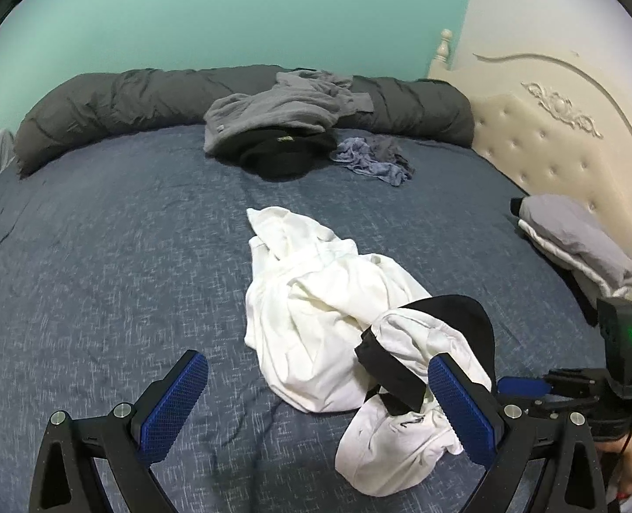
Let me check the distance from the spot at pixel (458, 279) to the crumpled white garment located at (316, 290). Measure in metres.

about 0.284 metres

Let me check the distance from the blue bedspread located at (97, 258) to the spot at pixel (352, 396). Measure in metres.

about 0.370 metres

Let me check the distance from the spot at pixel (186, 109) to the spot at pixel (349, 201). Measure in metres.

about 0.564 metres

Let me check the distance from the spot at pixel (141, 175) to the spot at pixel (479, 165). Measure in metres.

about 1.071 metres

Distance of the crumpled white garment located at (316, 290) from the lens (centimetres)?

about 24.6 centimetres

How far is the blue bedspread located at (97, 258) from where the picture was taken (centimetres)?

about 28.8 centimetres

